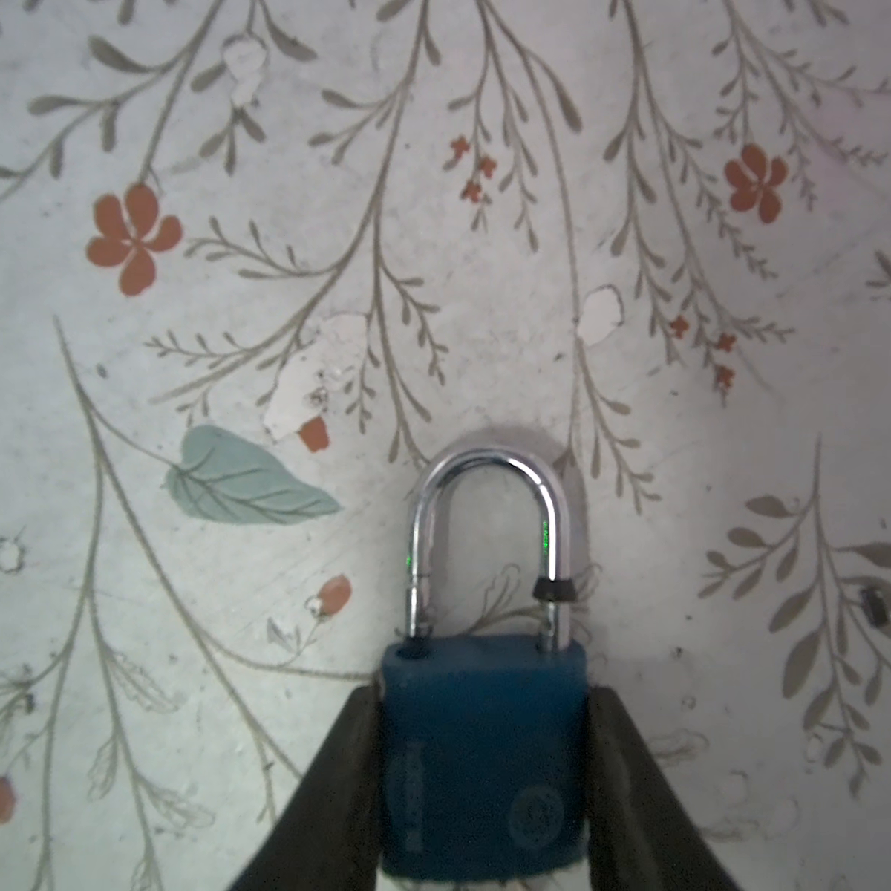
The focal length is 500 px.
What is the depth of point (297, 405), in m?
0.099
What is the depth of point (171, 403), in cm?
9.7
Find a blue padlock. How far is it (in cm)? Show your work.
Position in the image: (482, 700)
Edge pixels: (382, 663), (586, 663)
Size in the image = 586 − 382 = 204 px
Real size ≈ 3.6 cm
Depth = focal length × real size ÷ size in the image = 500 × 3.6 ÷ 204 = 8.8 cm
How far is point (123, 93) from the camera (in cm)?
9.8
